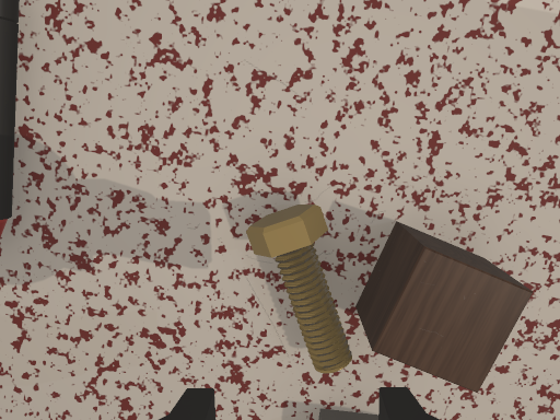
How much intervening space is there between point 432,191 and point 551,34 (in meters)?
0.088

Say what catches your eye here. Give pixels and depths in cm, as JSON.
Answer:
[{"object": "bolt", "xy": [304, 280], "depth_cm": 21.1}, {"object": "cube", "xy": [439, 307], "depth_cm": 18.7}]

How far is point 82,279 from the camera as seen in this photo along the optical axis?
0.237 meters

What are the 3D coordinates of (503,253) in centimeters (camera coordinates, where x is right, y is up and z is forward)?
(11.1, -2.1, 23.2)

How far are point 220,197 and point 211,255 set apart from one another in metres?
0.030

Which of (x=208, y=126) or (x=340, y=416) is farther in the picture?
(x=340, y=416)

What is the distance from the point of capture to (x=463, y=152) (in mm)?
223

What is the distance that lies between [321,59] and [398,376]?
0.540ft

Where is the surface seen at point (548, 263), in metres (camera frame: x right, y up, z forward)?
(0.133, -0.026, 0.233)

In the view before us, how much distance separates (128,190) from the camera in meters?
0.229

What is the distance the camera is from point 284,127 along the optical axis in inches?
8.74

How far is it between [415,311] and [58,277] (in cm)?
17.3

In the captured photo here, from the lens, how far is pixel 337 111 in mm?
220

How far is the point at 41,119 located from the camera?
22.3 centimetres

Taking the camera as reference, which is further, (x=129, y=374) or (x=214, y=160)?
(x=129, y=374)

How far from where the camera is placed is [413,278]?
18.5 cm

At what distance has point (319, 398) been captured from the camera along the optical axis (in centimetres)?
24.8
